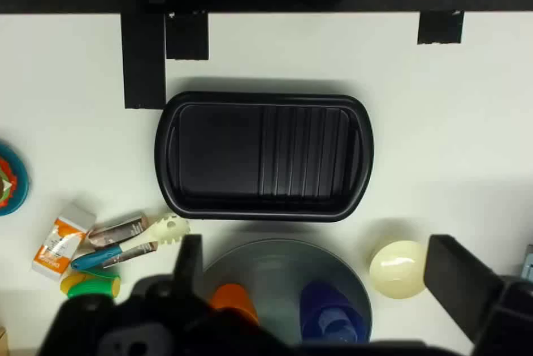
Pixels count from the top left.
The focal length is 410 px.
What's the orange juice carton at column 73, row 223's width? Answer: 1.5 inches.
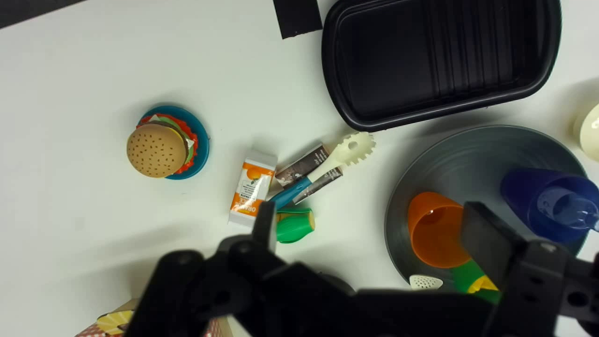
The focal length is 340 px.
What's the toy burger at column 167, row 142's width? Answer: 3.6 inches.
